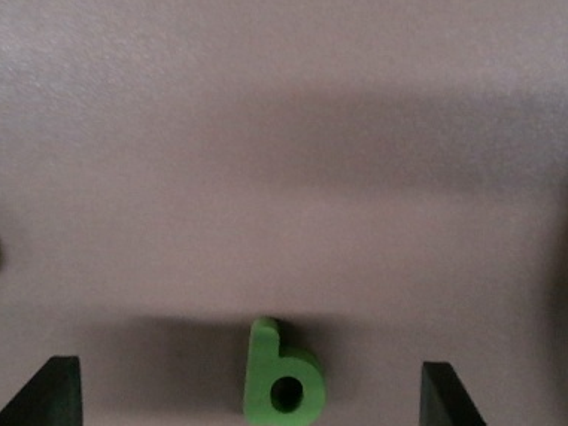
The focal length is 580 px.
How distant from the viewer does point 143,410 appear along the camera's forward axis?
189mm

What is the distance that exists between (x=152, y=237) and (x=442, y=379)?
9.2cm

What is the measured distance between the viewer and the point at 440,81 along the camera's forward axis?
0.169m

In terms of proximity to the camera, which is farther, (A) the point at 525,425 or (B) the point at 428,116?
(A) the point at 525,425

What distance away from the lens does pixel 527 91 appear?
0.170 meters

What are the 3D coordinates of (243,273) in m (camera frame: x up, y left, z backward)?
(-0.018, 0.012, -0.180)

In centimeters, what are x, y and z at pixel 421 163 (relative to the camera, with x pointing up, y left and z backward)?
(1.5, -4.1, -17.4)

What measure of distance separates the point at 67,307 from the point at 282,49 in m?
0.103

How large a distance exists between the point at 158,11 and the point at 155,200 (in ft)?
0.183

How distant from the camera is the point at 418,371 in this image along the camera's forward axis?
0.616ft

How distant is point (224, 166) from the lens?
0.569ft

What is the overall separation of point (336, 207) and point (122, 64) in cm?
7.6

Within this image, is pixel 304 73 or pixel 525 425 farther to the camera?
pixel 525 425

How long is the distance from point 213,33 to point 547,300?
0.433ft

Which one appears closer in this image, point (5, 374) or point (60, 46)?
point (60, 46)

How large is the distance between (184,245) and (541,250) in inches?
4.37

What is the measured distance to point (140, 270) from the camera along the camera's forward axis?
18.0 centimetres

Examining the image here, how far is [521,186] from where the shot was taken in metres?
0.176

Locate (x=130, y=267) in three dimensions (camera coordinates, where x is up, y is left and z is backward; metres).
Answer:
(-0.016, 0.047, -0.180)

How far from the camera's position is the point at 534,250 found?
18.0 cm

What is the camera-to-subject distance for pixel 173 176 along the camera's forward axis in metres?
0.174
